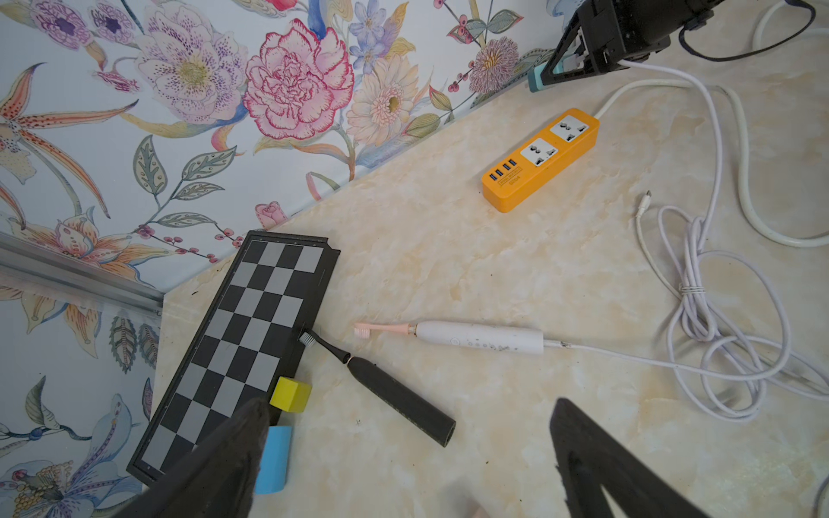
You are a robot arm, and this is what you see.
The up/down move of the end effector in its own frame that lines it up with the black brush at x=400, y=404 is 17.8 cm down.
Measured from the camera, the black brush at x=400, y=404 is 30.0 cm away.
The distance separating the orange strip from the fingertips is 35.9 cm.
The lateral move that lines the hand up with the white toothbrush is 7.4 cm right.
